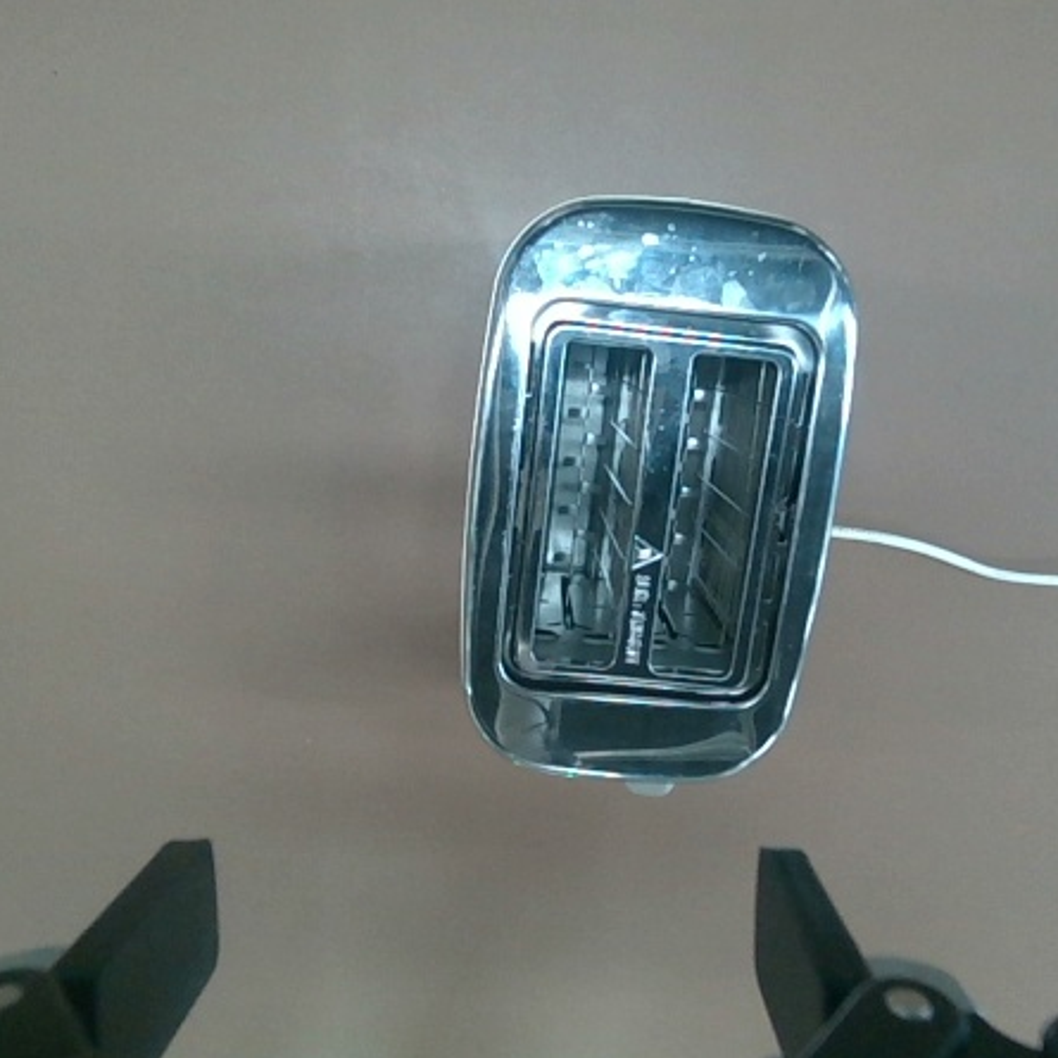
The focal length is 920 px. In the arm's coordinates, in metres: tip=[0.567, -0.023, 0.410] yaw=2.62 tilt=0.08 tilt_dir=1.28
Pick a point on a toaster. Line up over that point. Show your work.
Toaster: at (664, 519)
Going straight down, the gripper lands at: (514, 570)
Error right in the picture ≈ 0.064 m
Error up in the picture ≈ 0.021 m
Picture right, in the arm's axes = (cos(yaw), sin(yaw)) = (cos(2.62), sin(2.62)) = (-0.867, 0.498)
Picture up, in the arm's axes = (-sin(yaw), cos(yaw)) = (-0.498, -0.867)
Move = error right × picture right + error up × picture up = 0.064 × (-0.867, 0.498) + 0.021 × (-0.498, -0.867) = (-0.066, 0.014) m
New position = tip + move = (0.567, -0.023) + (-0.066, 0.014) = (0.501, -0.009) m
Length of the move = √((-0.066)² + 0.014²) = 0.067 m
Lined up before the move (within 0.02 m)? 0.067 ≥ 0.02, so no
